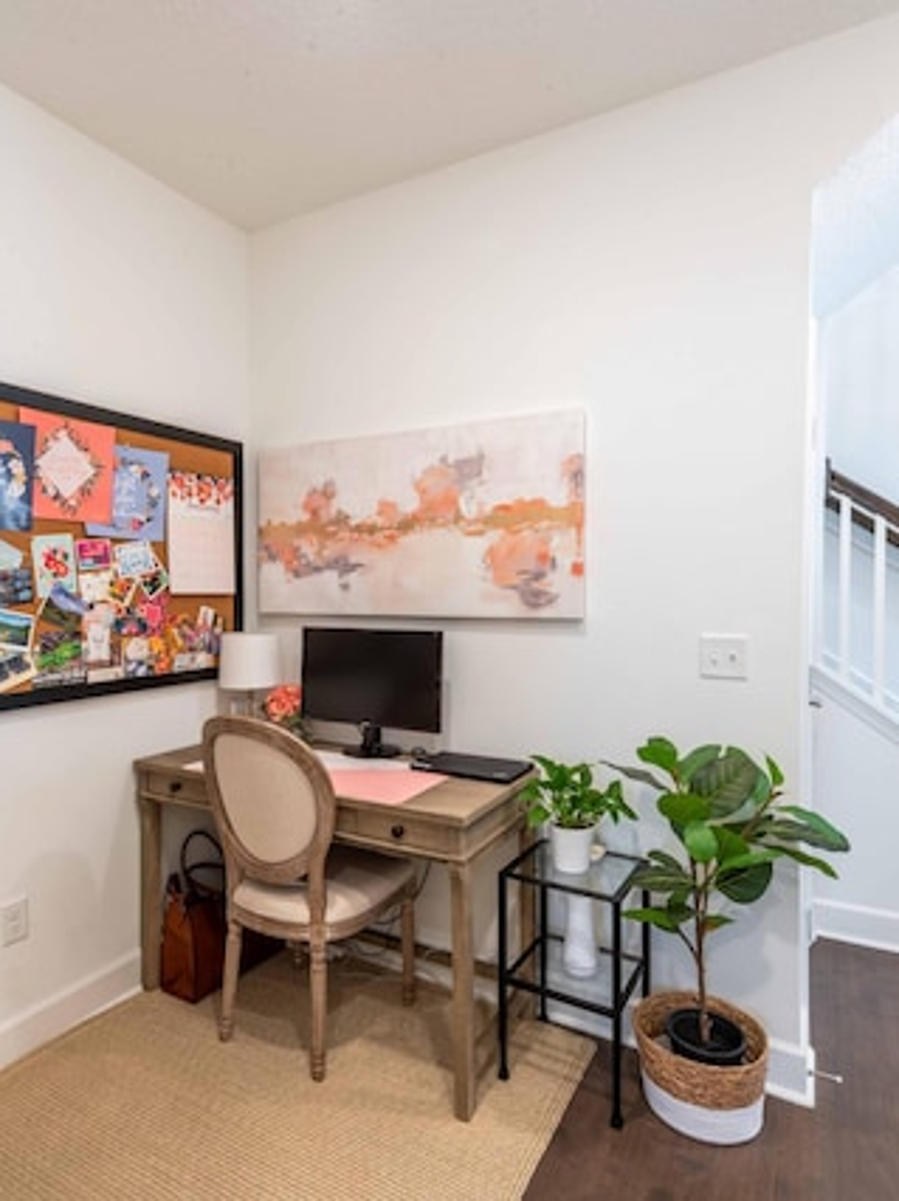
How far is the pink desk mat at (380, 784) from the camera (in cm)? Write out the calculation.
Opposite edges: (331, 781), (444, 781)
Physical size ≈ 32.5 cm
Size in the image = 444 − 331 = 113 px
Focal length ≈ 720 px
Distance from the camera = focal length × physical size / size in the image = 720 × 32.5 / 113 = 207.1 cm
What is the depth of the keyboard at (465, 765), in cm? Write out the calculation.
Opposite edges: (413, 760), (529, 773)
Physical size ≈ 35.0 cm
Size in the image = √((529 − 413)² + (773 − 760)²) = 117 px
Distance from the camera = focal length × physical size / size in the image = 720 × 35.0 / 117 = 215.4 cm
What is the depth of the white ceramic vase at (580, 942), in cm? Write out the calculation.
Opposite edges: (582, 897), (578, 978)
Physical size ≈ 21.8 cm
Size in the image = √((582 − 578)² + (978 − 897)²) = 81 px
Distance from the camera = focal length × physical size / size in the image = 720 × 21.8 / 81 = 193.8 cm
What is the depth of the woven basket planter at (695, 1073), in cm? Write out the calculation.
Opposite edges: (636, 1050), (768, 1050)
Physical size ≈ 31.4 cm
Size in the image = 768 − 636 = 132 px
Distance from the camera = focal length × physical size / size in the image = 720 × 31.4 / 132 = 171.3 cm
